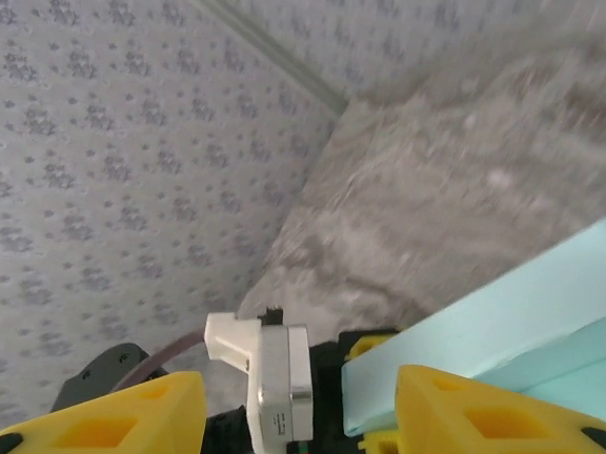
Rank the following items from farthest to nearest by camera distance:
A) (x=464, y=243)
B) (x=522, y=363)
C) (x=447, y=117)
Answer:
1. (x=447, y=117)
2. (x=464, y=243)
3. (x=522, y=363)

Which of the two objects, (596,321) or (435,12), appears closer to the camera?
(596,321)

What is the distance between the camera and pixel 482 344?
17.3 centimetres

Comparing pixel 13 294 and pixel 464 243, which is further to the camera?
pixel 13 294

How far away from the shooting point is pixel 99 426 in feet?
0.231

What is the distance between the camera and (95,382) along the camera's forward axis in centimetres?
22.4

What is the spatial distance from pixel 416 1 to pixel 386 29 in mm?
76

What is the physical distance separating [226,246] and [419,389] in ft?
2.281

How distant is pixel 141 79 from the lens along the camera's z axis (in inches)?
27.56

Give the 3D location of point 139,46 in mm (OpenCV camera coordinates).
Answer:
(-282, -310, 700)

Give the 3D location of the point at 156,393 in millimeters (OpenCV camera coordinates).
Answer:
(-29, 33, 79)

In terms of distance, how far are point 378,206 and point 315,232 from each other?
13.7 cm

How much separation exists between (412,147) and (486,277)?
247 mm

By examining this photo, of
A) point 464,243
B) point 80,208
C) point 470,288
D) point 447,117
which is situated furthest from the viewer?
point 80,208

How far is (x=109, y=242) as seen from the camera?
0.668 metres

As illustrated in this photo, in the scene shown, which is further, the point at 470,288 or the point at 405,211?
the point at 405,211

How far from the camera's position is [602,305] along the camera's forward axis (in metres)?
0.144

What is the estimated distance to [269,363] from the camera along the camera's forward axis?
18.3 centimetres

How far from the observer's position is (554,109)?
36.3 centimetres

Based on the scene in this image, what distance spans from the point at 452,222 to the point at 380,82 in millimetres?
431

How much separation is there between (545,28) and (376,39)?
28.9cm

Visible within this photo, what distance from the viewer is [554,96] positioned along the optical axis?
1.219ft

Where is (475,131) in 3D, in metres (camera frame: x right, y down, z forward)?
(0.182, -0.101, 0.439)
